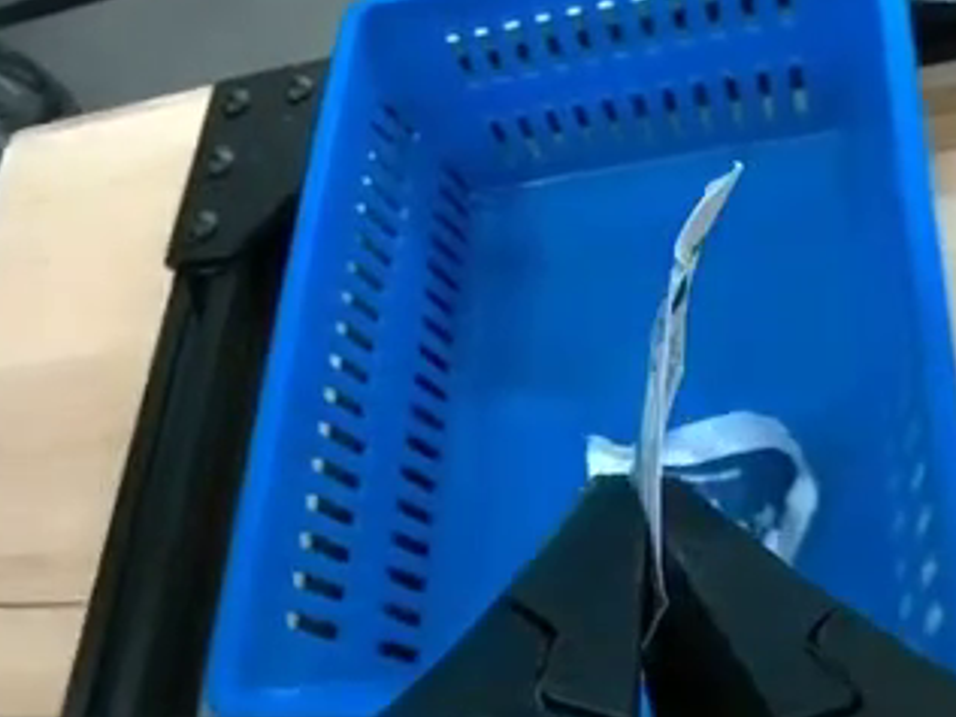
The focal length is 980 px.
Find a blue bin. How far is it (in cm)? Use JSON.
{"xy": [558, 80], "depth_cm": 21.9}
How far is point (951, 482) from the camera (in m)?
0.124
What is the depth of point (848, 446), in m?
0.191
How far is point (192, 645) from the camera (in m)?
0.209
